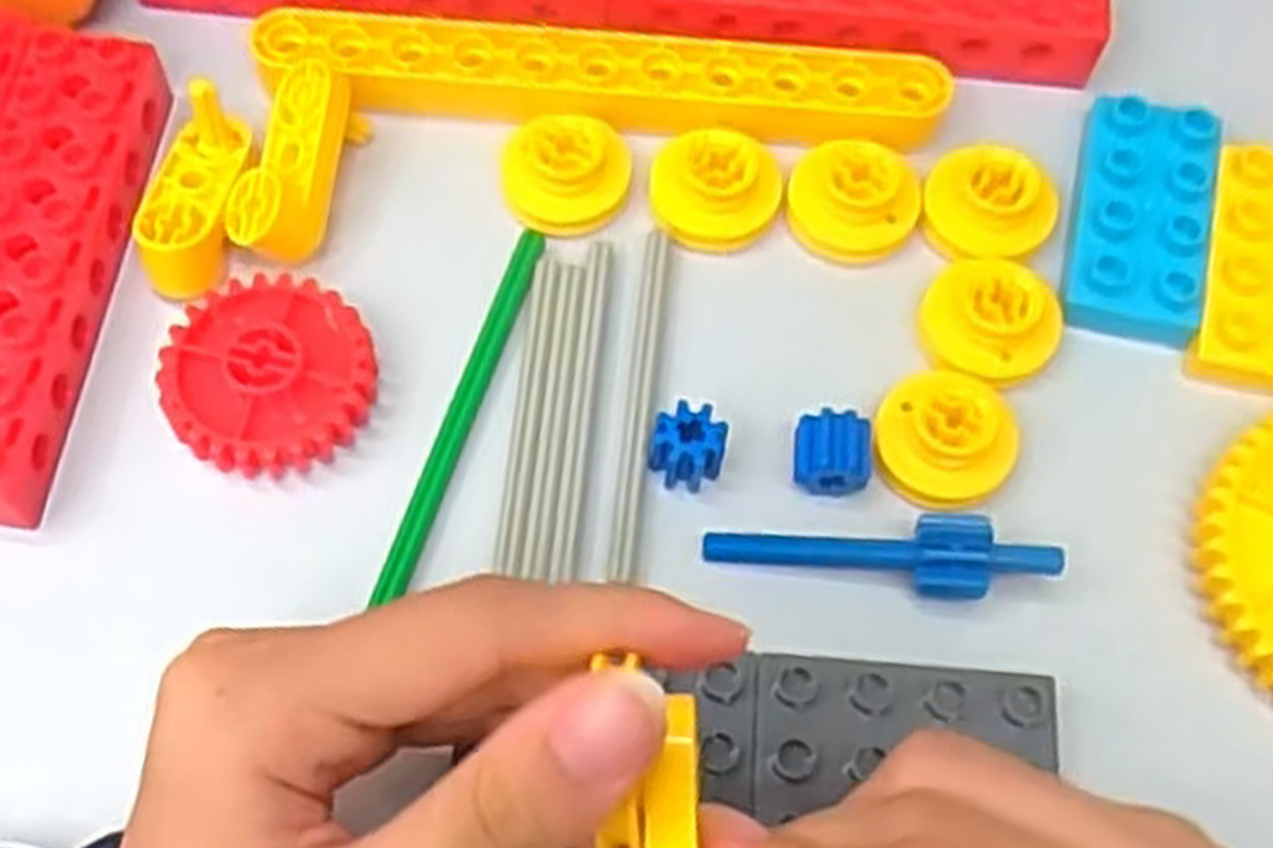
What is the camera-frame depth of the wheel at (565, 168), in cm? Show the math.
Edge pixels: (499, 175), (631, 175)
True size parallel to the image plane ≈ 3.3 cm
Size in the image = 631 − 499 = 132 px
Focal length ≈ 1350 px
Depth = focal length × true size ÷ size in the image = 1350 × 3.3 ÷ 132 = 33.8 cm
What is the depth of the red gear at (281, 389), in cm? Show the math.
Edge pixels: (156, 376), (378, 376)
True size parallel to the image plane ≈ 5.2 cm
Size in the image = 378 − 156 = 222 px
Depth = focal length × true size ÷ size in the image = 1350 × 5.2 ÷ 222 = 31.6 cm
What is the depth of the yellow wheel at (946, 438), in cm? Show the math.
Edge pixels: (872, 437), (1021, 437)
True size parallel to the image plane ≈ 3.4 cm
Size in the image = 1021 − 872 = 149 px
Depth = focal length × true size ÷ size in the image = 1350 × 3.4 ÷ 149 = 30.8 cm
